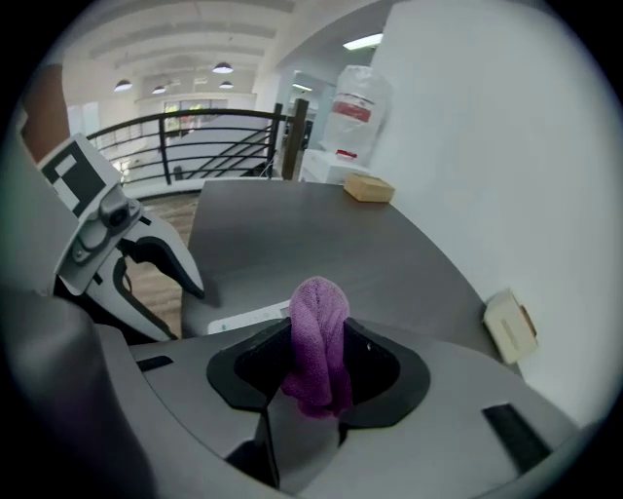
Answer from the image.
[request] Compute the depth of the spot at pixel (227, 299) in camera coordinates. (in mm)
[reply] 188 mm
[request] Need depth of the spot at pixel (238, 174) from the camera. (in mm)
[reply] 2015 mm
[request] I'd like to know which is nearer the camera: the spot at pixel (326, 171) or the spot at pixel (301, 318).
[reply] the spot at pixel (301, 318)
